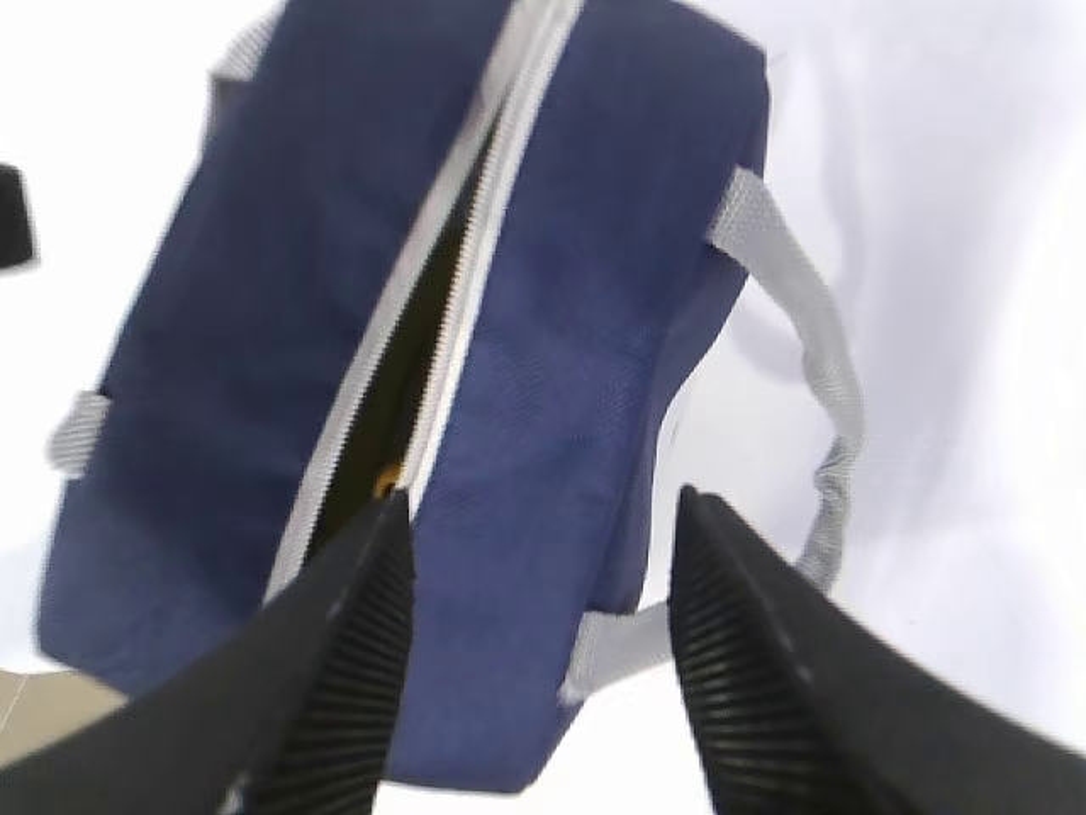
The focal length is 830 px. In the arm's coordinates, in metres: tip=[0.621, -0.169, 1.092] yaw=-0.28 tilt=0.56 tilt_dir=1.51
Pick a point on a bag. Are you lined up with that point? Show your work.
Bag: pixel (579, 177)
Where the gripper would land: (569, 527)
Gap right in the picture ≈ 0.004 m
Gap up in the picture ≈ 0.071 m
Picture right, in the arm's axes = (cos(yaw), sin(yaw)) = (cos(-0.28), sin(-0.28)) = (0.961, -0.276)
Picture up, in the arm's axes = (-sin(yaw), cos(yaw)) = (0.276, 0.961)
Move = gap right × picture right + gap up × picture up = 0.004 × (0.961, -0.276) + 0.071 × (0.276, 0.961) = (0.023, 0.067) m
Target = tip + move = (0.621, -0.169) + (0.023, 0.067) = (0.644, -0.102) m
Length of the move = √(0.023² + 0.067²) = 0.071 m
Lined up (within 0.02 m)? 0.071 ≥ 0.02, so no
